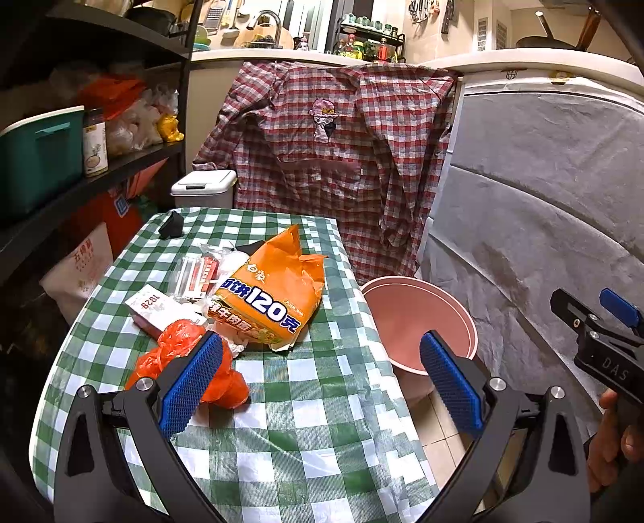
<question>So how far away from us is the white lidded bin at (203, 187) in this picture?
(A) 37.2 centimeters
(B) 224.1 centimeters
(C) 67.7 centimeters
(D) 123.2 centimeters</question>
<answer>C</answer>
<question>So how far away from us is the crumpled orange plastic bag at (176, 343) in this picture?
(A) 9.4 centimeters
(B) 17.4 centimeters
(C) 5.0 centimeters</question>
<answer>B</answer>
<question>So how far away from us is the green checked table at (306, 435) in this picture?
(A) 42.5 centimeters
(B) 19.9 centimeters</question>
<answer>B</answer>
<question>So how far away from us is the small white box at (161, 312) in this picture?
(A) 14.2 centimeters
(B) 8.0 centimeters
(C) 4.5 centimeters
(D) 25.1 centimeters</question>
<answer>D</answer>
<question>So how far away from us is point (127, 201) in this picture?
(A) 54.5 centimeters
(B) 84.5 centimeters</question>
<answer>A</answer>
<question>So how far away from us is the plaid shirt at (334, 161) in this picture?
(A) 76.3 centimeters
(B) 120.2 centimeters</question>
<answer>A</answer>
